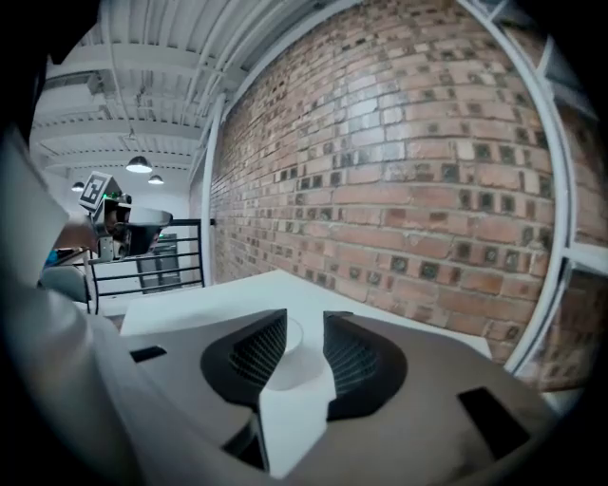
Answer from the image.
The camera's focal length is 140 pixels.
Of the surface at (251, 144) and the surface at (277, 150), the one nearer the lens is the surface at (277, 150).
Of the surface at (214, 231) and the surface at (392, 152), the more distant from the viewpoint is the surface at (214, 231).
Judging by eye, the surface at (245, 152) is 41.2 inches from the camera.
The estimated depth of the surface at (253, 319) from the camera is 3.4 inches.
The surface at (214, 231) and the surface at (245, 152) sit about 50.4 inches from each other.
